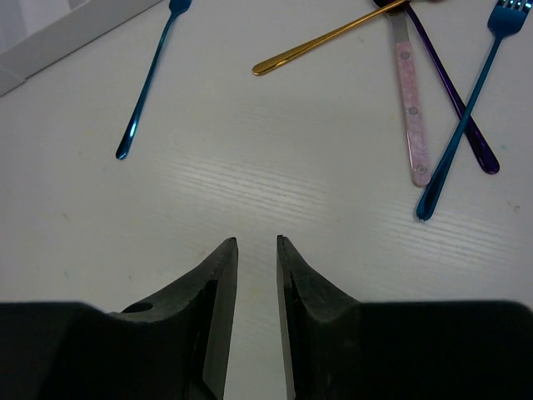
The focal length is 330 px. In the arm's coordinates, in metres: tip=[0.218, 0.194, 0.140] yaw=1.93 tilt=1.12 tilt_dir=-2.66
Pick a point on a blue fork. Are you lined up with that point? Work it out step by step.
Blue fork: pixel (508, 17)
Spot straight below the gripper: (299, 259)
Error right in the image ≈ 0.170 m
Error up in the image ≈ 0.177 m
Image right, in the arm's axes = (cos(yaw), sin(yaw)) = (cos(1.93), sin(1.93)) = (-0.352, 0.936)
Image up, in the arm's axes = (-sin(yaw), cos(yaw)) = (-0.936, -0.352)
Move = error right · image right + error up · image up = 0.170 · (-0.352, 0.936) + 0.177 · (-0.936, -0.352) = (-0.226, 0.097) m
Goal = tip + move = (0.218, 0.194) + (-0.226, 0.097) = (-0.008, 0.291) m
Distance to move = √((-0.226)² + 0.097²) = 0.246 m
Lined up (within 0.02 m)? 0.246 ≥ 0.02, so no
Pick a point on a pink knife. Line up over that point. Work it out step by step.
Pink knife: pixel (419, 157)
Spot straight below the gripper: (299, 259)
Error right in the image ≈ 0.095 m
Error up in the image ≈ 0.072 m
Image right, in the arm's axes = (cos(yaw), sin(yaw)) = (cos(1.93), sin(1.93)) = (-0.352, 0.936)
Image up, in the arm's axes = (-sin(yaw), cos(yaw)) = (-0.936, -0.352)
Move = error right · image right + error up · image up = 0.095 · (-0.352, 0.936) + 0.072 · (-0.936, -0.352) = (-0.101, 0.064) m
Goal = tip + move = (0.218, 0.194) + (-0.101, 0.064) = (0.117, 0.258) m
Distance to move = √((-0.101)² + 0.064²) = 0.120 m
Lined up before the move (within 0.02 m)? 0.120 ≥ 0.02, so no
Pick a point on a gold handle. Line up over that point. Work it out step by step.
Gold handle: pixel (281, 58)
Spot straight below the gripper: (299, 259)
Error right in the image ≈ -0.008 m
Error up in the image ≈ 0.176 m
Image right, in the arm's axes = (cos(yaw), sin(yaw)) = (cos(1.93), sin(1.93)) = (-0.352, 0.936)
Image up, in the arm's axes = (-sin(yaw), cos(yaw)) = (-0.936, -0.352)
Move = error right · image right + error up · image up = -0.008 · (-0.352, 0.936) + 0.176 · (-0.936, -0.352) = (-0.162, -0.069) m
Goal = tip + move = (0.218, 0.194) + (-0.162, -0.069) = (0.056, 0.125) m
Distance to move = √((-0.162)² + (-0.069)²) = 0.176 m
Lined up before the move (within 0.02 m)? 0.176 ≥ 0.02, so no
